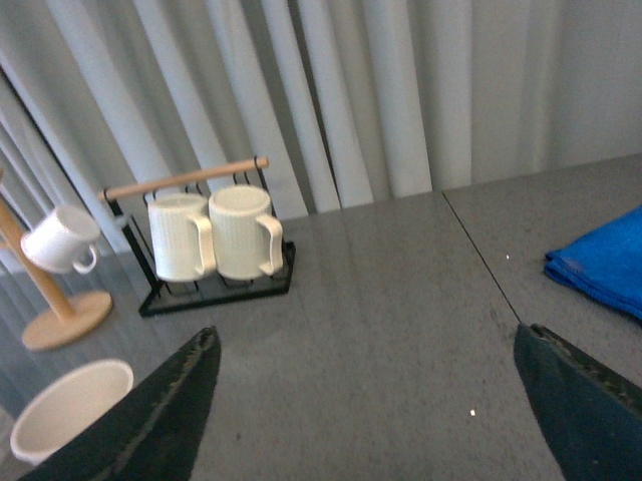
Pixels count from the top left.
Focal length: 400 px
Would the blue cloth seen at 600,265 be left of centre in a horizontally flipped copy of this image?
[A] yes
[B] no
[A]
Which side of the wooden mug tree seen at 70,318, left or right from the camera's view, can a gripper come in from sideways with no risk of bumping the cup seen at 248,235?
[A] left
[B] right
[A]
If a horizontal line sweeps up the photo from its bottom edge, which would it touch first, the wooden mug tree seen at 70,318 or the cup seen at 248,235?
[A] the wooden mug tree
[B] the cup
[A]
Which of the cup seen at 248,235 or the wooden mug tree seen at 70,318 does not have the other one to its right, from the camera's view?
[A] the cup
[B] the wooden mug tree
[A]
